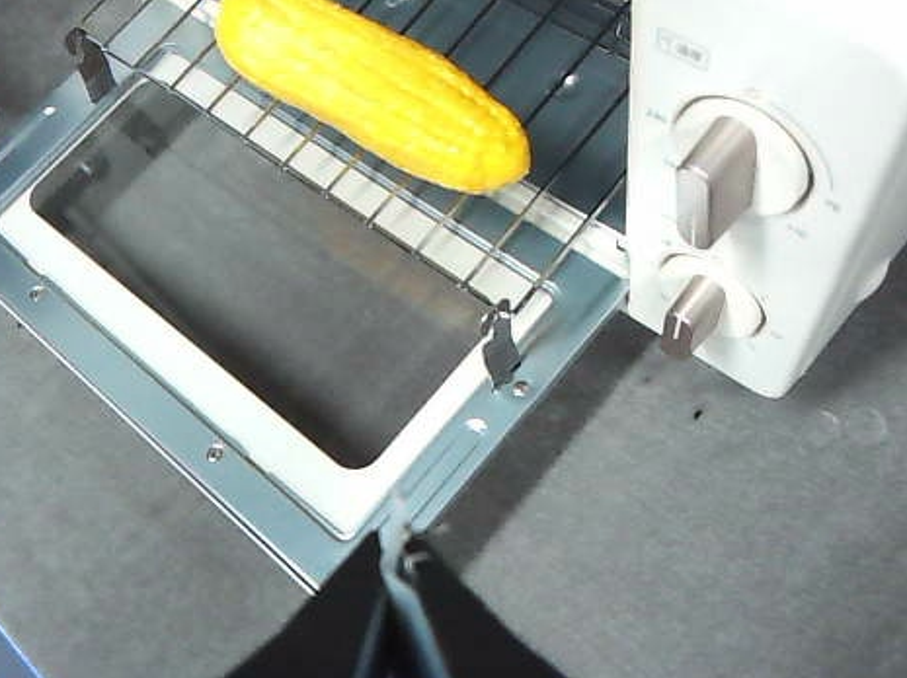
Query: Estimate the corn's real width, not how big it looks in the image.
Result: about 0.039 m
